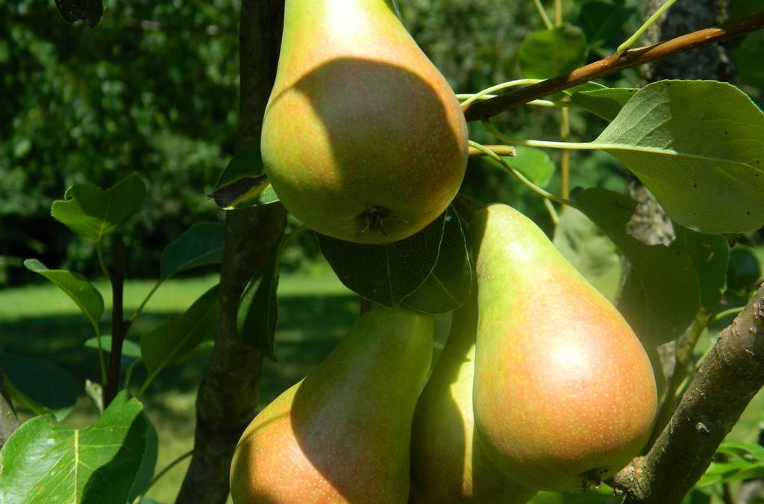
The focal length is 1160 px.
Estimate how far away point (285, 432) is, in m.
0.403
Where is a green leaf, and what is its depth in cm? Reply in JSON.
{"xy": [649, 272], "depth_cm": 46.0}
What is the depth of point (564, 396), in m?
0.370
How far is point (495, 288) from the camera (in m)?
0.418
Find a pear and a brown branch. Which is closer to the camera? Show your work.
Pear: pixel (552, 364), depth ≈ 37.5 cm
Brown branch: pixel (116, 326), depth ≈ 53.1 cm
Comparison: 37.5 < 53.1
Closer: pear
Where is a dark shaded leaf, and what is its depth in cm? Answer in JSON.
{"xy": [386, 263], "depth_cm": 41.2}
